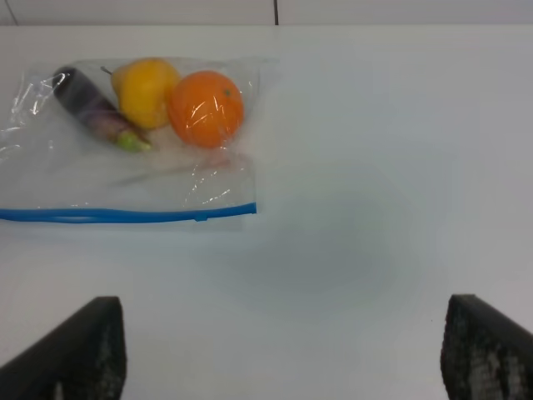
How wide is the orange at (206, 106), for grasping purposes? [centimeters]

Approximately 7.6 cm.

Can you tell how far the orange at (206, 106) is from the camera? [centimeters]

Approximately 48.4 cm.

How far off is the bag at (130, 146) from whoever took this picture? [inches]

Depth: 20.7 in.

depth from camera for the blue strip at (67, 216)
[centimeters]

46.7 cm.

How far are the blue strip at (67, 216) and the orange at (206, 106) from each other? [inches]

Straight line: 6.5 in.

